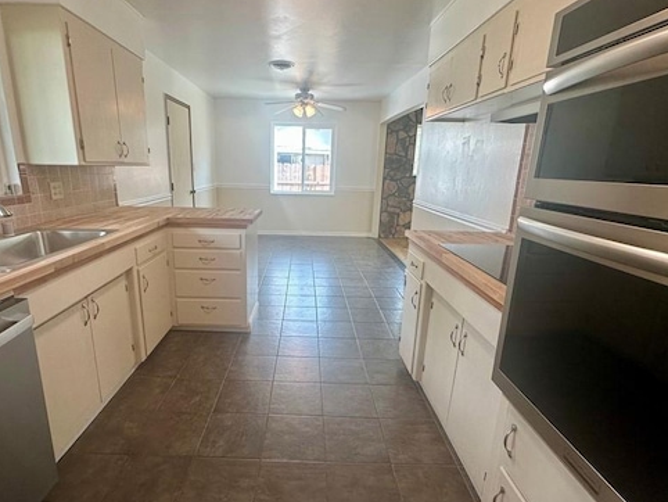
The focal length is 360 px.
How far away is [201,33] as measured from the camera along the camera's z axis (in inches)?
119

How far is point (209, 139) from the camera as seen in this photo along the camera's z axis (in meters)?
6.04

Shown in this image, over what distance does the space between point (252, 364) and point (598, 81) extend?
230 cm

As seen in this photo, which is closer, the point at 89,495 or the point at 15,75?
the point at 89,495

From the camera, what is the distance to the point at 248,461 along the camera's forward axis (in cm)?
163

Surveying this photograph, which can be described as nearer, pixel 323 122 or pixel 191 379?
pixel 191 379

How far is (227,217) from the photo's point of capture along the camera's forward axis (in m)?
2.72

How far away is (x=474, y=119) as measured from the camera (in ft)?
8.73

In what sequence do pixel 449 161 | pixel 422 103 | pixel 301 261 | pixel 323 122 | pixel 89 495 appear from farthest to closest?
pixel 323 122 → pixel 301 261 → pixel 422 103 → pixel 449 161 → pixel 89 495

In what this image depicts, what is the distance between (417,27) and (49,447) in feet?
11.4

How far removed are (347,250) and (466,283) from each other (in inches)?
169

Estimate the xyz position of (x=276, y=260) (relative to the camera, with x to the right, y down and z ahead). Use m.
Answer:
(-0.85, 0.13, 5.07)

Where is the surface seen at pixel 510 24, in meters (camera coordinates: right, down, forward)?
(0.78, -1.02, 1.70)

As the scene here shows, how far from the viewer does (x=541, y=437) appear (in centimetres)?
100

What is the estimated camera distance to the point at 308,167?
668 centimetres

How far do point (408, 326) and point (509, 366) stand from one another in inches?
50.8

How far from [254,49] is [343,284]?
2.64m

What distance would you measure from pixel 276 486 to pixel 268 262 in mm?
3563

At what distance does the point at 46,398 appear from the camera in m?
1.38

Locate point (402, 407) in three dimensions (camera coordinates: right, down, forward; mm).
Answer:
(389, 915, 2112)

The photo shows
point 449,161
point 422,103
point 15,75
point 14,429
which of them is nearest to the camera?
point 14,429

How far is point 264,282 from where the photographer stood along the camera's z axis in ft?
13.6

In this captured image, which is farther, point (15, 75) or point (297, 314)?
point (297, 314)
